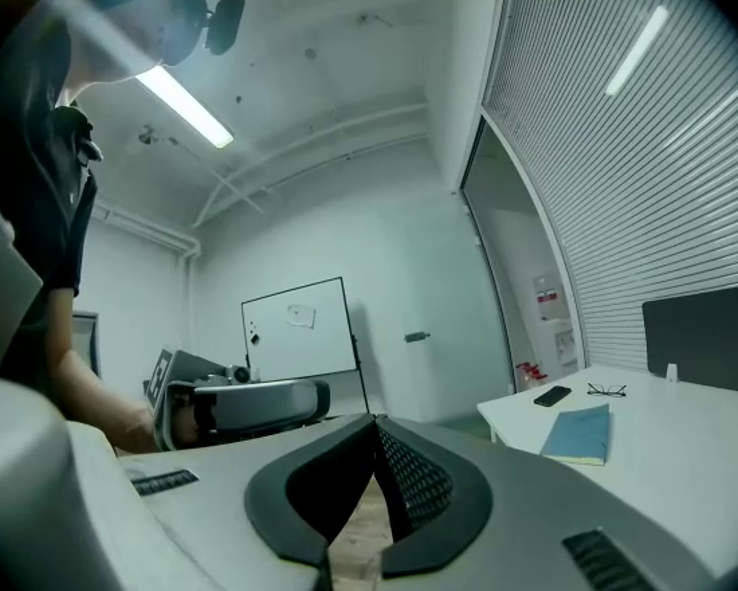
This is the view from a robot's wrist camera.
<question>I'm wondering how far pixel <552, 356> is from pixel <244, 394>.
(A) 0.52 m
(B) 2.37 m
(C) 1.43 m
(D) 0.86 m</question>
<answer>B</answer>
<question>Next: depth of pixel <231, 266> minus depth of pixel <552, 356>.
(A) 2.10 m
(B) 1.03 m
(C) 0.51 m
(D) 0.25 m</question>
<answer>B</answer>
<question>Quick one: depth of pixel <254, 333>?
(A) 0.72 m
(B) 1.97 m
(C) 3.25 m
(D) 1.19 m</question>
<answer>B</answer>
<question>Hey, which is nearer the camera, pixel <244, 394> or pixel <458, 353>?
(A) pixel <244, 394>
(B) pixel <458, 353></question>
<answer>A</answer>
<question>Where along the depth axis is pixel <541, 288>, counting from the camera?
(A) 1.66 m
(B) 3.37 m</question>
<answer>A</answer>
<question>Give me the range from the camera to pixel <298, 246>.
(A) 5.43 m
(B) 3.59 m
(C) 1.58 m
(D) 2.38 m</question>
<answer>D</answer>
